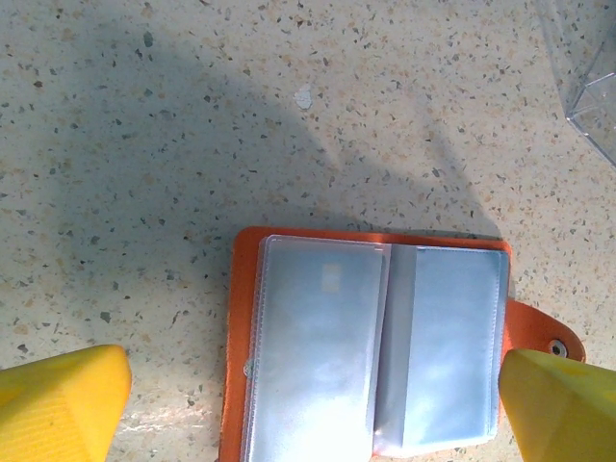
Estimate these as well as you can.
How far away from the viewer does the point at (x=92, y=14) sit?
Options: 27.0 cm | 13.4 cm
13.4 cm
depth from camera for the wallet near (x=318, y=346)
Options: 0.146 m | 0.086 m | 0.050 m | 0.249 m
0.146 m
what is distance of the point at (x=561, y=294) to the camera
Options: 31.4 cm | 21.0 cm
21.0 cm
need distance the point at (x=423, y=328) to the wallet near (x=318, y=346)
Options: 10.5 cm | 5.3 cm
5.3 cm
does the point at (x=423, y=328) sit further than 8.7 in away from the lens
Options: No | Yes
No
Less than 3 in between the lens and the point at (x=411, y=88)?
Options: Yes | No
No
